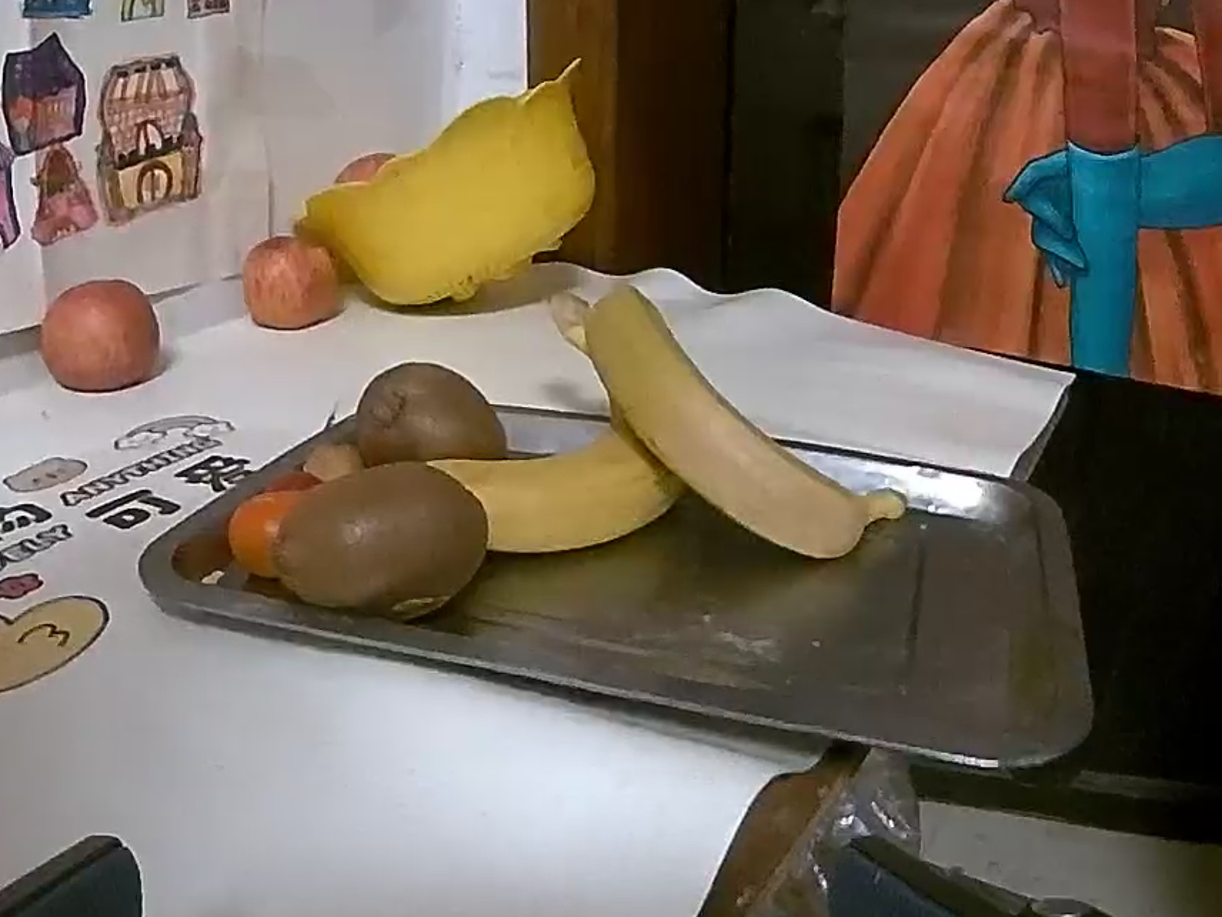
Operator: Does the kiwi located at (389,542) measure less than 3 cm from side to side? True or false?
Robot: false
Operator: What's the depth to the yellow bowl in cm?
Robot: 61.3 cm
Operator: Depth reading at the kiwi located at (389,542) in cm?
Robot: 30.9 cm
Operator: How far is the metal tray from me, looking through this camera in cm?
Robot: 31.2 cm
